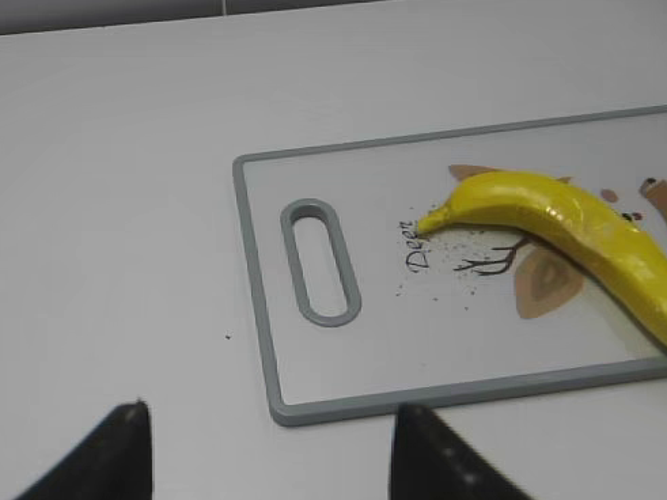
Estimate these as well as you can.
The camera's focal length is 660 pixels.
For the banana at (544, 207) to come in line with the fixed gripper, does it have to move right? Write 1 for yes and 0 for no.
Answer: 0
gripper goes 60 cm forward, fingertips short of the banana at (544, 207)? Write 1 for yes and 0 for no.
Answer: 0
